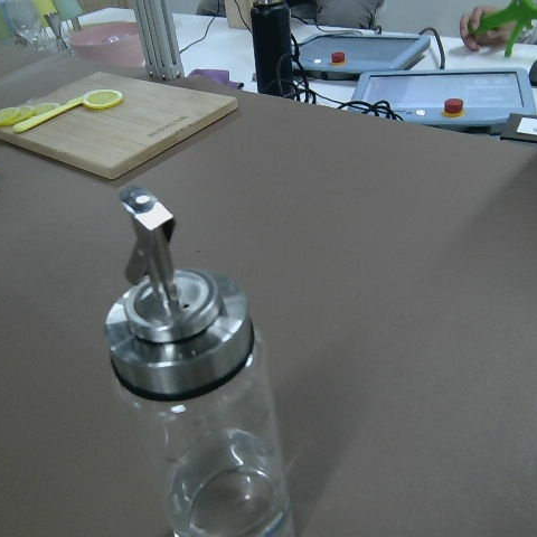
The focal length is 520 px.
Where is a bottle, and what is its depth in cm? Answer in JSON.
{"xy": [188, 358], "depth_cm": 16.6}
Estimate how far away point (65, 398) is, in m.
0.368
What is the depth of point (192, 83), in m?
0.840
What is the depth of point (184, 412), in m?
0.178
